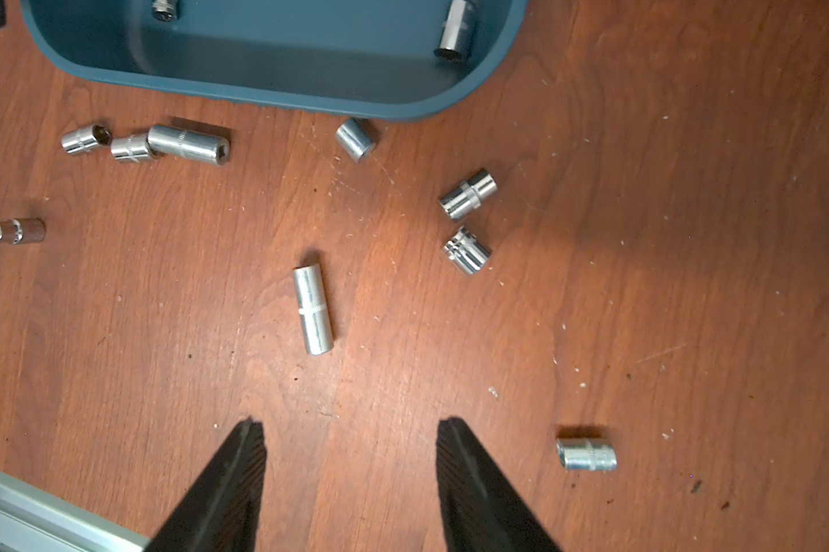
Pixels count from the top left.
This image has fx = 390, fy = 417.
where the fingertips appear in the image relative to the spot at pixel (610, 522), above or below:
above
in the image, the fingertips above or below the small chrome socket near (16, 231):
below
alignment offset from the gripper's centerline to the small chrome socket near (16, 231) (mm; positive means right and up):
-225, -28
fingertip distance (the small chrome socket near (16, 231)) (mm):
278
